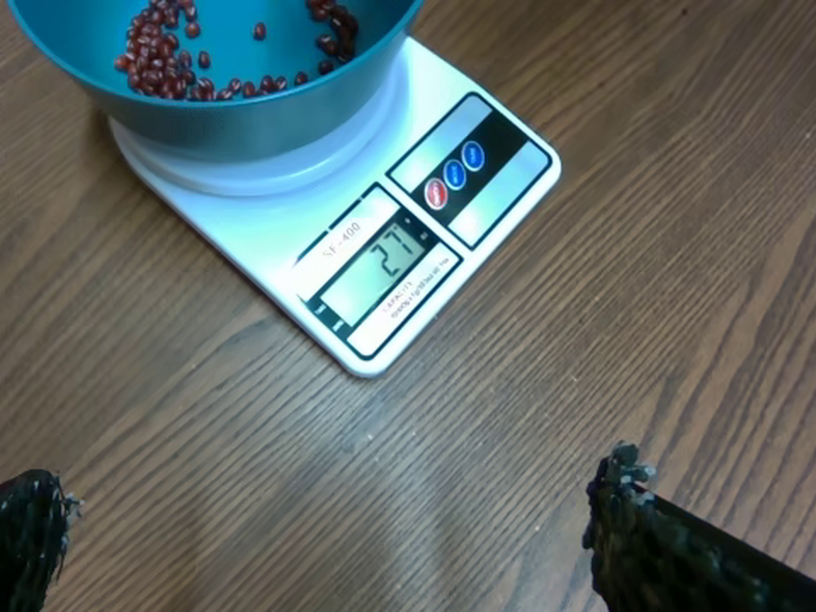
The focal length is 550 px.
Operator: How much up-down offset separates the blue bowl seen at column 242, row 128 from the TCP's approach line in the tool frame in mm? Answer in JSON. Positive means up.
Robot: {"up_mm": 42}
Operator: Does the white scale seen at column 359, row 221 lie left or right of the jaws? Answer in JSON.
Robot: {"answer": "right"}
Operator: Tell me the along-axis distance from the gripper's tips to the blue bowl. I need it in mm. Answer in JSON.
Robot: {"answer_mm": 139}
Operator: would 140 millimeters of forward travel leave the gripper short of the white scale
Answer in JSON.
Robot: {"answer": true}
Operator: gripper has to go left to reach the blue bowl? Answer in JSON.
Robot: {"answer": true}
